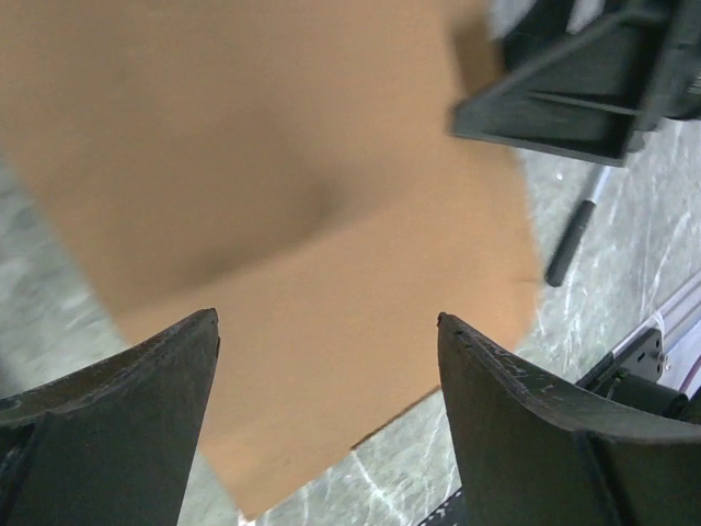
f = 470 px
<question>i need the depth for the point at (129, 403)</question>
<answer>About 8.7 cm.</answer>
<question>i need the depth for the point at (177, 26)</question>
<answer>About 19.5 cm.</answer>
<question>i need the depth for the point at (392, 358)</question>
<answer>About 25.1 cm.</answer>
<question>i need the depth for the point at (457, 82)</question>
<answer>About 23.8 cm.</answer>
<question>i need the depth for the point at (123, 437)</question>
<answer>About 8.5 cm.</answer>
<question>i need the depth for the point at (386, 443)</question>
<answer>About 34.6 cm.</answer>
